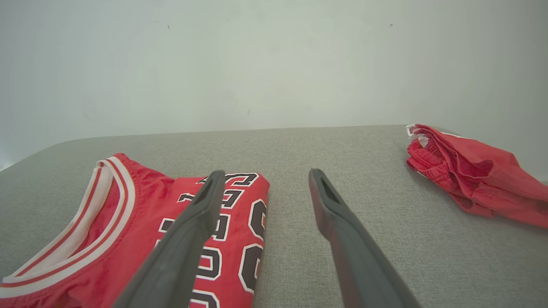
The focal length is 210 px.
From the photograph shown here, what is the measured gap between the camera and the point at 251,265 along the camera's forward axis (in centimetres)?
18.1

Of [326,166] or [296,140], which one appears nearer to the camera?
[326,166]

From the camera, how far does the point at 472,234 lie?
208mm

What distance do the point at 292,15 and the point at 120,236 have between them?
22.59 inches

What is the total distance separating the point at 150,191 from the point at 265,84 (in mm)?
461

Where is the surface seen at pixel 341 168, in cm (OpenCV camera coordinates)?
(10.0, -0.3, 31.4)

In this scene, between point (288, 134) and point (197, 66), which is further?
point (197, 66)

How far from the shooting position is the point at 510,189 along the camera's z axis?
200 mm

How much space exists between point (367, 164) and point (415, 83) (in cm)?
40.7

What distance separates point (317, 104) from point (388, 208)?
1.445 ft

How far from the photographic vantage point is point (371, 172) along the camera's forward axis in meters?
0.301

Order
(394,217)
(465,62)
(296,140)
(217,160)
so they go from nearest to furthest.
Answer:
1. (394,217)
2. (217,160)
3. (296,140)
4. (465,62)

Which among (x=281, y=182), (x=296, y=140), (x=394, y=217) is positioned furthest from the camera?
(x=296, y=140)

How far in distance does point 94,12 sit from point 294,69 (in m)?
0.564

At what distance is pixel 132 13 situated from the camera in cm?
53.5

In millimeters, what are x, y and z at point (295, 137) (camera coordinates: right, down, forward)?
(43, -66, 428)

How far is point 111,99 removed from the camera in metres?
0.664

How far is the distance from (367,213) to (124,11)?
748 millimetres

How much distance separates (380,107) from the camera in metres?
0.598

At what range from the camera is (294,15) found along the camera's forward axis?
508 mm

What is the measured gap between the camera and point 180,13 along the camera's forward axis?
0.528 m

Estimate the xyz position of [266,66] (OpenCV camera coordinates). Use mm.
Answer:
(-21, -284, 576)
